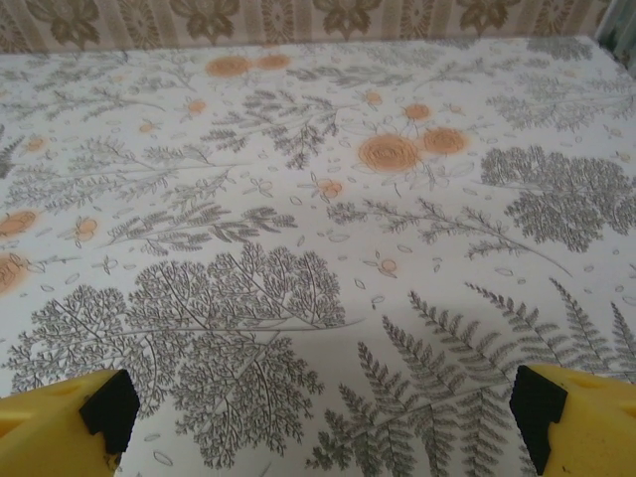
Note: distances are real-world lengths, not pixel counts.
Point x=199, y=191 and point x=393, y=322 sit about 14.4 cm from each other.
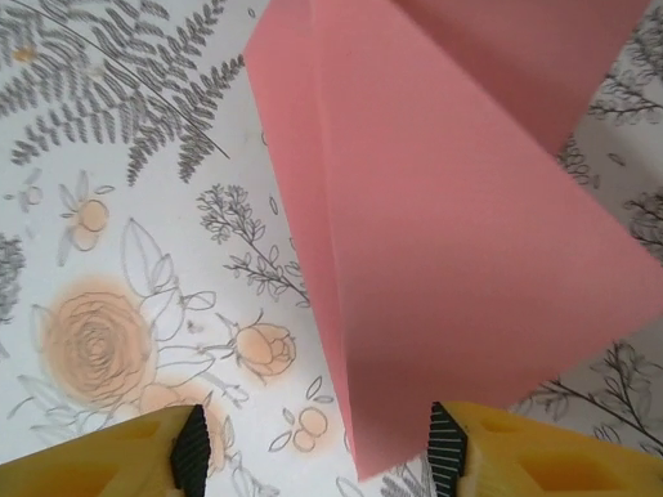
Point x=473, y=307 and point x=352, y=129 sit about 5.9 cm from each other.
